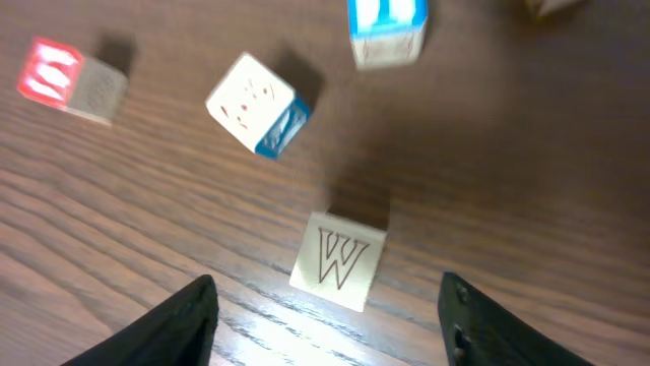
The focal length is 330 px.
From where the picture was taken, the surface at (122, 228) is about 0.183 meters away.
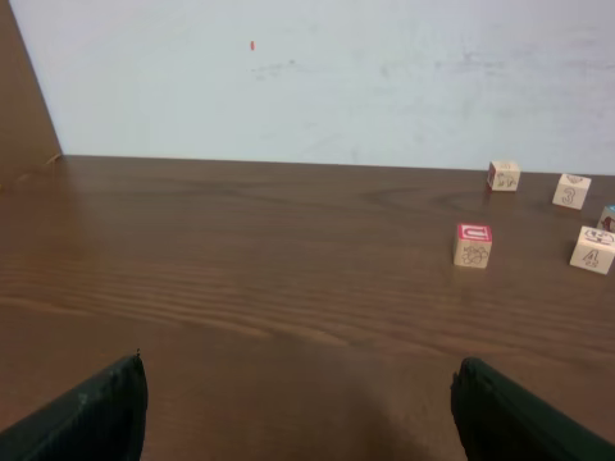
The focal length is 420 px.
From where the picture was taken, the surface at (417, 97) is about 0.546 meters away.
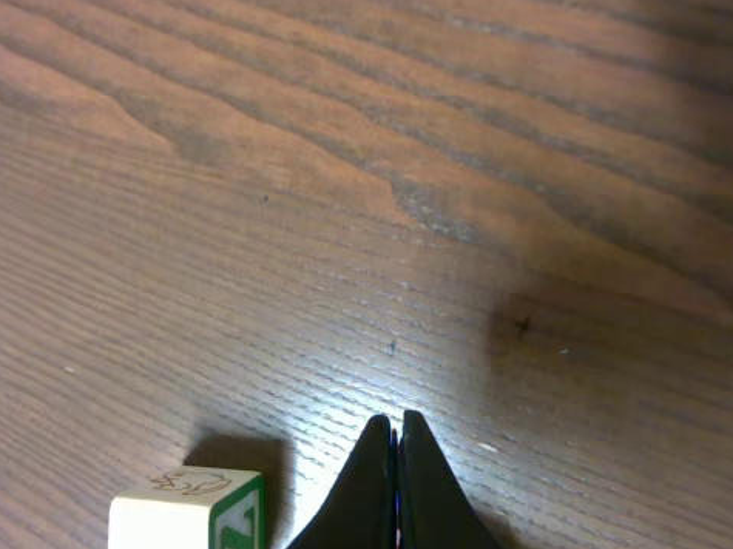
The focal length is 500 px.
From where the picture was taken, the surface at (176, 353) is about 0.167 meters away.
